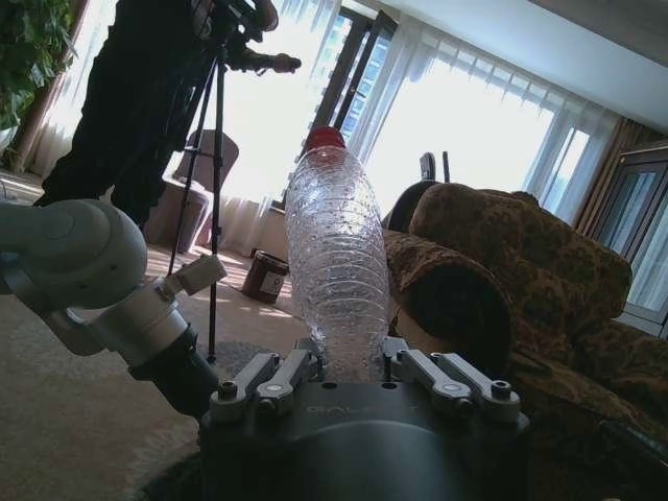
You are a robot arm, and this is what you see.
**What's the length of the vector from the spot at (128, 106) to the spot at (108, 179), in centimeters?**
~27.5 centimeters

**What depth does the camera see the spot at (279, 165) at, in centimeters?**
It's 345.8 centimeters away.

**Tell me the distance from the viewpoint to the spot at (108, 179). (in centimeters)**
149.0 centimeters.

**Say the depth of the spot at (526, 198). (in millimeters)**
It's roughly 1765 millimeters from the lens.

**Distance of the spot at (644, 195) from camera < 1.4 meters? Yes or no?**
no

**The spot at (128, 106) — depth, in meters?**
Estimated at 1.413 meters.

